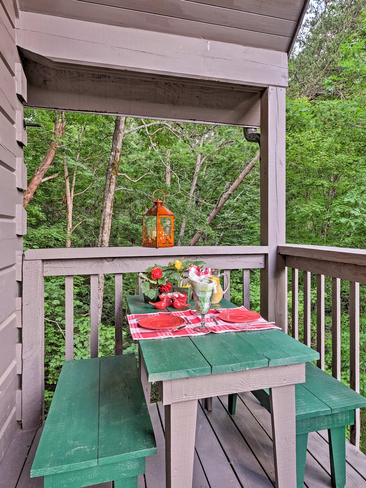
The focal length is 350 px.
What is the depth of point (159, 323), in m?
1.495
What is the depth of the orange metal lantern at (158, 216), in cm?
224.4
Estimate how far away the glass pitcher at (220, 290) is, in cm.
178.1
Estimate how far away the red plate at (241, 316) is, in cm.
158.6
